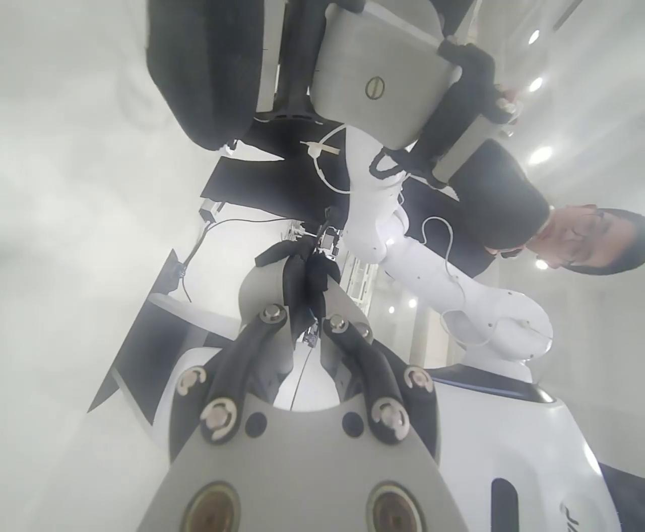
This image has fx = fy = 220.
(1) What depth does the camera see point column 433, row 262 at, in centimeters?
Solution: Approximately 43.3 cm.
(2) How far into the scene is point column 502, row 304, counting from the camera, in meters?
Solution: Approximately 0.385 m.
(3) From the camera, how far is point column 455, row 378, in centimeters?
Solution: Approximately 35.3 cm.
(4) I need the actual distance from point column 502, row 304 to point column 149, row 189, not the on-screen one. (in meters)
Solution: Approximately 0.545 m.
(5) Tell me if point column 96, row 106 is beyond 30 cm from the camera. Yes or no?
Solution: No.
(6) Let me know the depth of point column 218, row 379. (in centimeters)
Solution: Approximately 6.9 cm.
